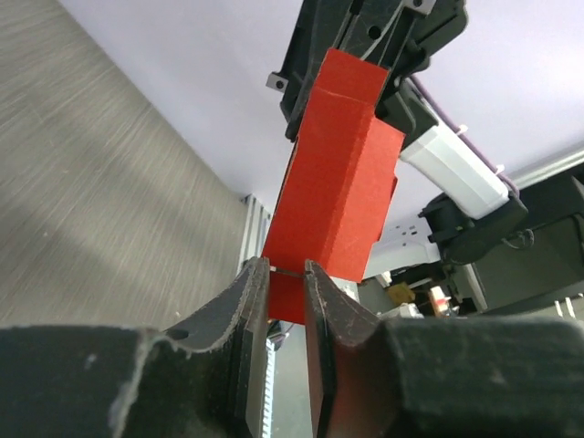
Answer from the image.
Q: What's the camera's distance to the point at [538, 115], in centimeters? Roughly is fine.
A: 73cm
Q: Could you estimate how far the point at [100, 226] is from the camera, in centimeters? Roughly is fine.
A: 45cm
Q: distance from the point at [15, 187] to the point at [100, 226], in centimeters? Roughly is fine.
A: 10cm
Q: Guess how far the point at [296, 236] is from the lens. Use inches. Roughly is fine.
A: 6in
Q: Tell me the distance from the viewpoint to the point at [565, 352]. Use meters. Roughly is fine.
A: 0.03m
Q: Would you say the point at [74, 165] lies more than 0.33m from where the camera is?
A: Yes
